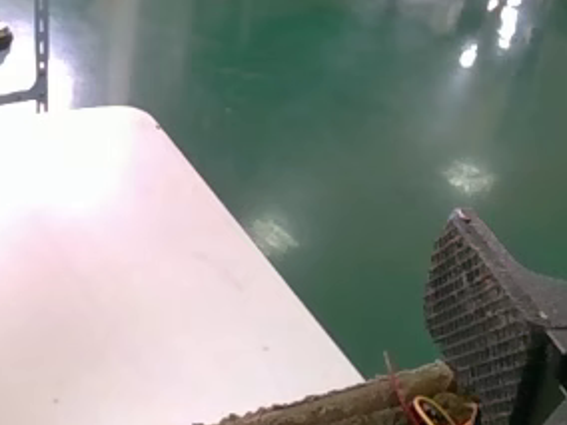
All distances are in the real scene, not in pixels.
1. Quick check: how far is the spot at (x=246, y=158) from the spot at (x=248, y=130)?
0.15 m
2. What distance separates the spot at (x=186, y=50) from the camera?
2.95 m
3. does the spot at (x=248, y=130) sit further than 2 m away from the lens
yes
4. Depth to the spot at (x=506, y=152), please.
2.63 m
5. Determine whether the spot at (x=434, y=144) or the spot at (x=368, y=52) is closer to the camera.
the spot at (x=434, y=144)
